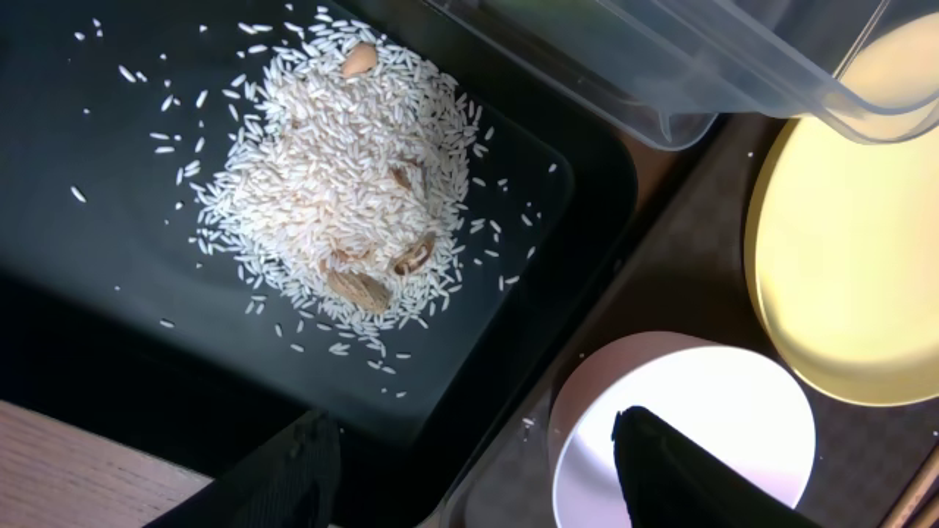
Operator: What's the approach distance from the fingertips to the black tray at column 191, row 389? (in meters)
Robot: 0.089
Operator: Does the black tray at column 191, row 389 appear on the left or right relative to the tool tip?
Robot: left
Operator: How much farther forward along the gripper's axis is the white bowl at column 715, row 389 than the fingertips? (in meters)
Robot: 0.108
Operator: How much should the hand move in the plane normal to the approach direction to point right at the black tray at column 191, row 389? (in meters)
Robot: 0.122 left; 0.067 down
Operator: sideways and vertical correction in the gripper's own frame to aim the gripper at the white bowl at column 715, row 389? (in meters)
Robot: 0.117 right; 0.082 down
